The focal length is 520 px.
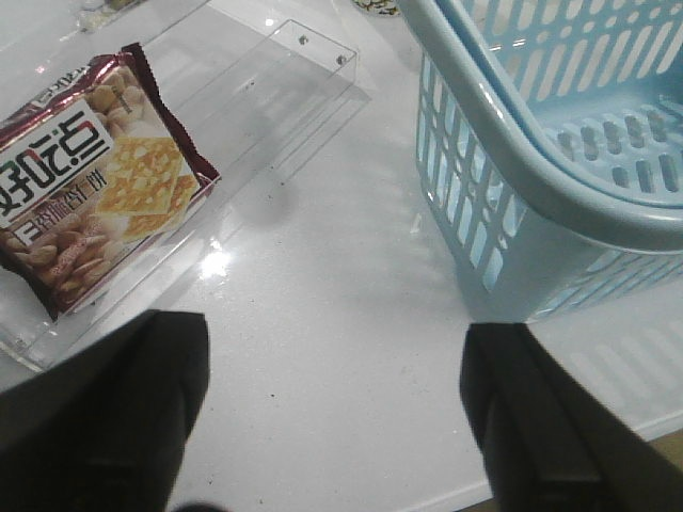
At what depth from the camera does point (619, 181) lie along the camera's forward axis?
16.54 inches

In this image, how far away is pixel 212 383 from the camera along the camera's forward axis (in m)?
0.341

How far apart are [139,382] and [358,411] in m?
0.264

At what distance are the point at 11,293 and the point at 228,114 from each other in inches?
8.70

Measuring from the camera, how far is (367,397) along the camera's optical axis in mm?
337

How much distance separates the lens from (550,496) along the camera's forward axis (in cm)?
7.1

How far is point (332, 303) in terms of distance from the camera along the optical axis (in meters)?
0.372

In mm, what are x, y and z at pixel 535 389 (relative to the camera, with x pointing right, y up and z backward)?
(32, -26, -88)

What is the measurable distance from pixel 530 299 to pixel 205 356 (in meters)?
0.244

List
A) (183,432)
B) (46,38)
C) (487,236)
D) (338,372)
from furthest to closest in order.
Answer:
(46,38) → (338,372) → (487,236) → (183,432)

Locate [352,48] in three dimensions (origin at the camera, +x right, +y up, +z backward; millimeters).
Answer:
(10, 181, -515)

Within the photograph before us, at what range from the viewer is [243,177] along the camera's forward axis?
43.1 centimetres

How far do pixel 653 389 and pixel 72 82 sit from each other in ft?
1.338

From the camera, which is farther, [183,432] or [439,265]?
[439,265]

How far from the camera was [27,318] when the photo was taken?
358mm

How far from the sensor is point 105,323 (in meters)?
0.359

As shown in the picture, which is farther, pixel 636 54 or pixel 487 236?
pixel 636 54

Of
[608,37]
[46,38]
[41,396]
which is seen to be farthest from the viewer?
[46,38]

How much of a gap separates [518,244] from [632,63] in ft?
0.857

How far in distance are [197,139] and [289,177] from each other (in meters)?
0.091

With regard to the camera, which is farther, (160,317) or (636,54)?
(636,54)

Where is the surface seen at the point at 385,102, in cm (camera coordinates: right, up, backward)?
(3.9, 11.8, -47.7)

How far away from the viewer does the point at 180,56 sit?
1.669 feet
